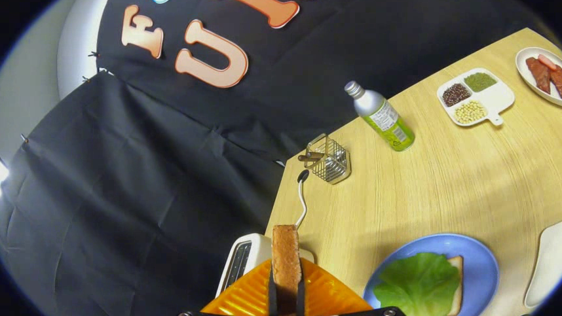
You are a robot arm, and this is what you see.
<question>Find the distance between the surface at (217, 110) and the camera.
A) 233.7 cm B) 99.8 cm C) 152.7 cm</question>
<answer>B</answer>
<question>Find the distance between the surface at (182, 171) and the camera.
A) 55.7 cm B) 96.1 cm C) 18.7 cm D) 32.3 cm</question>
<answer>B</answer>
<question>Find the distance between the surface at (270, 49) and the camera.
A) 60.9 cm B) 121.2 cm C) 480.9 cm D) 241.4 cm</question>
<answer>A</answer>
